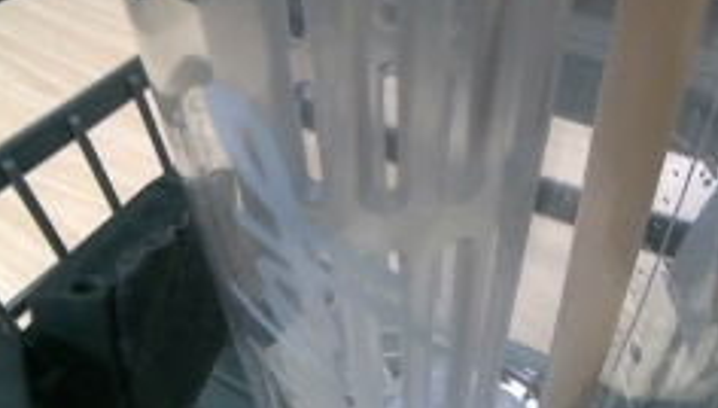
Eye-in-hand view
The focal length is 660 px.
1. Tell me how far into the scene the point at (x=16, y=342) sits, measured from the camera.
The range from the camera to the point at (x=16, y=342) is 0.066 m.
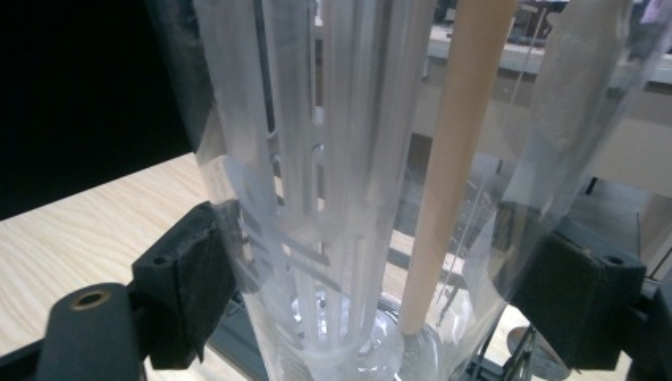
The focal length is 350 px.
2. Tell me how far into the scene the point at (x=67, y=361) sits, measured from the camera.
The range from the camera to the point at (x=67, y=361) is 0.047 m.
